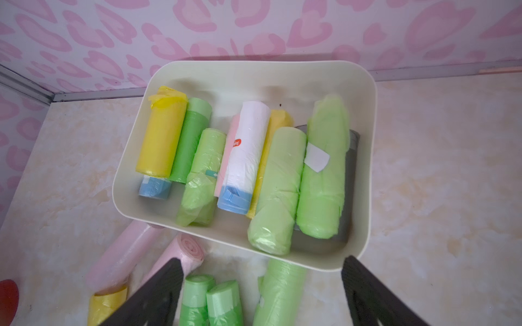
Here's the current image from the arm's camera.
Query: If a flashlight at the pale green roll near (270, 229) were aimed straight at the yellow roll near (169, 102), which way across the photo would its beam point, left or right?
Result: Left.
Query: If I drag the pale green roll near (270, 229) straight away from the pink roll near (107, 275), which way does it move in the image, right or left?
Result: Right.
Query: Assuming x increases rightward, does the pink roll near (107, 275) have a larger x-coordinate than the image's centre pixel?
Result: No.
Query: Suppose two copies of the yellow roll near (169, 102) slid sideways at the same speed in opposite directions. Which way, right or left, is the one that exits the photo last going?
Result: Right.
